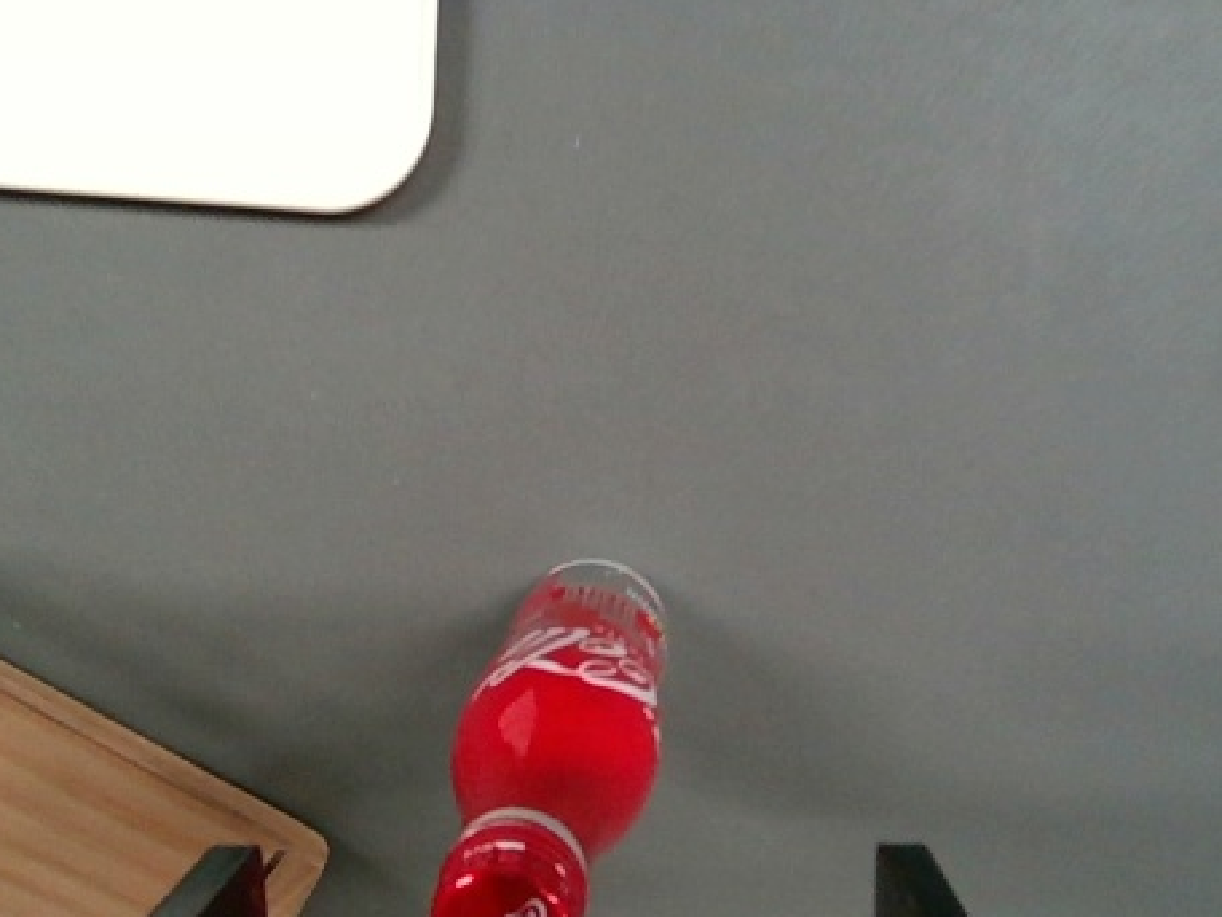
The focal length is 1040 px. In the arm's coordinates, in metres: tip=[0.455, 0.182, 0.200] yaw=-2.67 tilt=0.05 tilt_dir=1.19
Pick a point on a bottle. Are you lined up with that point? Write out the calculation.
Bottle: at (553, 752)
Going straight down, the gripper lands at: (606, 635)
Offset right in the image ≈ -0.010 m
Offset up in the image ≈ -0.015 m
Image right, in the arm's axes = (cos(yaw), sin(yaw)) = (cos(-2.67), sin(-2.67)) = (-0.891, -0.454)
Image up, in the arm's axes = (-sin(yaw), cos(yaw)) = (0.454, -0.891)
Move = offset right × image right + offset up × image up = -0.010 × (-0.891, -0.454) + (-0.015) × (0.454, -0.891) = (0.002, 0.018) m
New position = tip + move = (0.455, 0.182) + (0.002, 0.018) = (0.457, 0.200) m
Distance to move = √(0.002² + 0.018²) = 0.018 m
Lined up (within 0.02 m)? 0.018 < 0.02, so yes
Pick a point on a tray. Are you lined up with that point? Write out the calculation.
Tray: at (100, 54)
Going straight down, the gripper lands at: (606, 635)
Offset right in the image ≈ -0.164 m
Offset up in the image ≈ 0.176 m
Image right, in the arm's axes = (cos(yaw), sin(yaw)) = (cos(-2.67), sin(-2.67)) = (-0.891, -0.454)
Image up, in the arm's axes = (-sin(yaw), cos(yaw)) = (0.454, -0.891)
Move = offset right × image right + offset up × image up = -0.164 × (-0.891, -0.454) + 0.176 × (0.454, -0.891) = (0.226, -0.082) m
New position = tip + move = (0.455, 0.182) + (0.226, -0.082) = (0.681, 0.100) m
Distance to move = √(0.226² + (-0.082)²) = 0.240 m
Lined up (within 0.02 m)? 0.240 ≥ 0.02, so no
